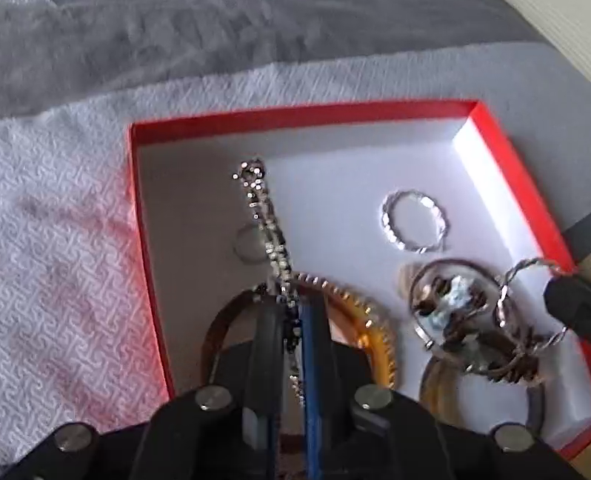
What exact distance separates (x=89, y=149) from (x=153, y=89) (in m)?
0.057

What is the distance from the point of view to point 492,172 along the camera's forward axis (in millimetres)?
256

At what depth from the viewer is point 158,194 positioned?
8.48 inches

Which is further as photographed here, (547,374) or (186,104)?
(186,104)

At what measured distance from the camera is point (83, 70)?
0.810 feet

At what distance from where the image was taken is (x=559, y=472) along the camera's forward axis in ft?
0.188

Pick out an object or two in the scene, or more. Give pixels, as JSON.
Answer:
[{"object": "silver chain necklace", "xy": [260, 202]}]

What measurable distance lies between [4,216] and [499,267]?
0.266 metres

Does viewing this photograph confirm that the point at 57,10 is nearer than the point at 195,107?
No

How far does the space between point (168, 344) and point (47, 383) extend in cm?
5.6

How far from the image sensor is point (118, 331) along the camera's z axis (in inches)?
7.17

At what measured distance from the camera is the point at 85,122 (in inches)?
8.93

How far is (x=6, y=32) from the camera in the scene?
0.255 m

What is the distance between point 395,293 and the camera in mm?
222

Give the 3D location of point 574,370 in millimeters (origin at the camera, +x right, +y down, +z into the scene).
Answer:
(153, 76, 211)

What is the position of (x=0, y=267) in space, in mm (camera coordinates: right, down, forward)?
(-138, 16, 181)

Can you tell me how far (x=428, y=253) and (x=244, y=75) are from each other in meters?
0.154

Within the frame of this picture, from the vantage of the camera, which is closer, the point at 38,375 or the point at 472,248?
the point at 38,375
